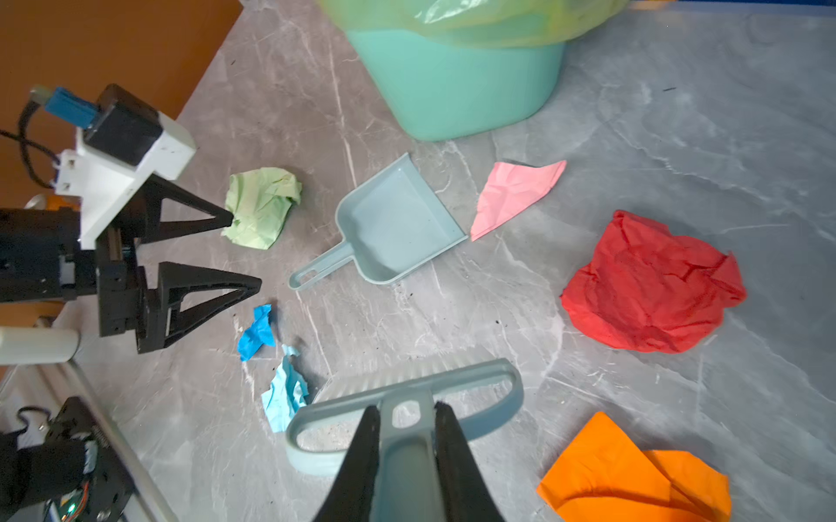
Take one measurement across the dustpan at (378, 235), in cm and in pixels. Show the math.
Actual size ≈ 18.7 cm
Edges: (303, 288), (436, 195)
Size in pixels = sqrt((436 - 303)^2 + (288 - 195)^2) = 162 px
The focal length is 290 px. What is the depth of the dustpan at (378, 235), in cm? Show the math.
Depth = focal length * actual size / size in pixels = 290 * 18.7 / 162 = 33.5 cm
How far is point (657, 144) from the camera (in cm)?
27.5
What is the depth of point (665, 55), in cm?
29.5
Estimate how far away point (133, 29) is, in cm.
51.4
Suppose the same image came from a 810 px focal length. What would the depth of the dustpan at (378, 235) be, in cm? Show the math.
Depth = focal length * actual size / size in pixels = 810 * 18.7 / 162 = 93.5 cm
